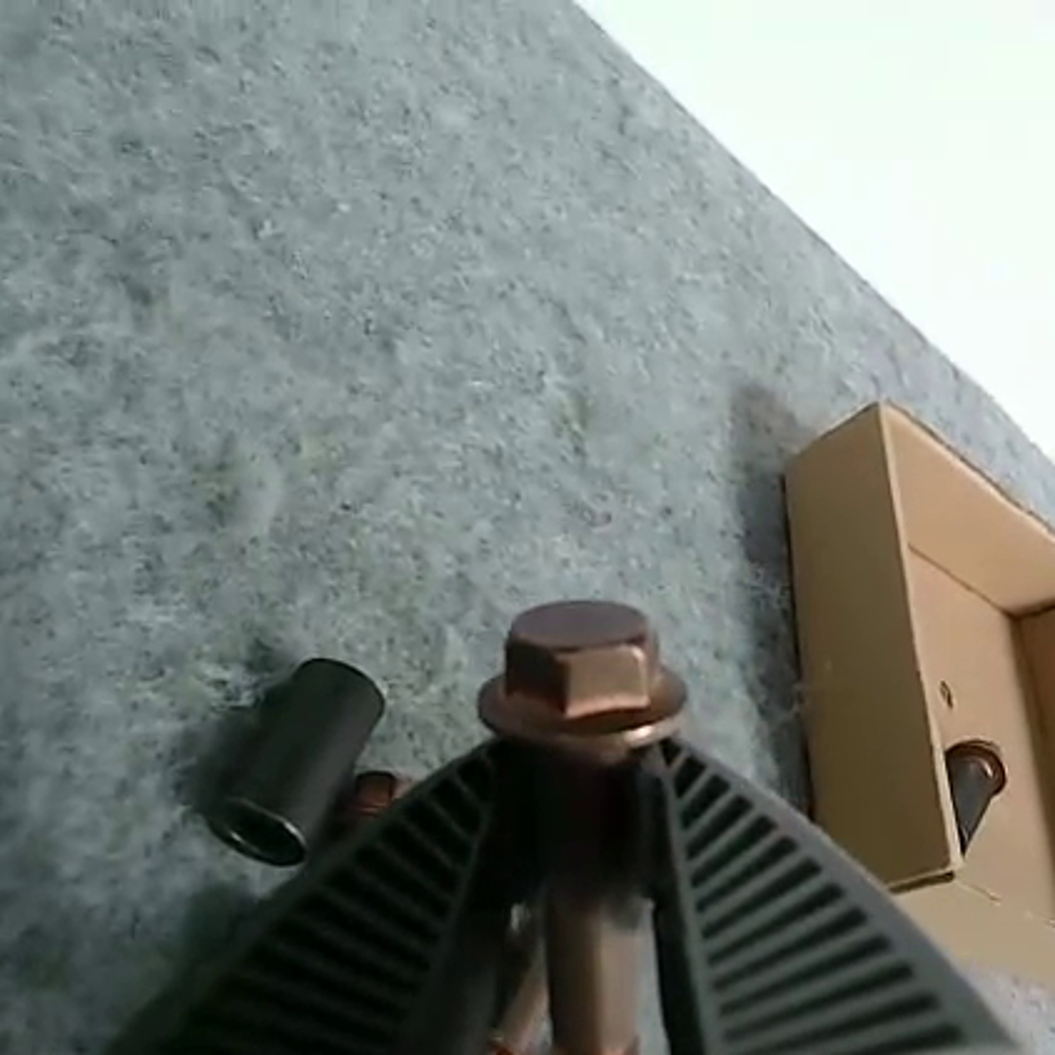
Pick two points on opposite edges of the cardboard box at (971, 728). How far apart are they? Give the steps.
Actual size ≈ 17.6 cm
Edges: (889, 408), (1037, 980)
Size in the image = √((1037 − 889)² + (980 − 408)²) = 591 px
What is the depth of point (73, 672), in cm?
17.8
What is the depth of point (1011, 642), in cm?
42.5
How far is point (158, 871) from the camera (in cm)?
17.5
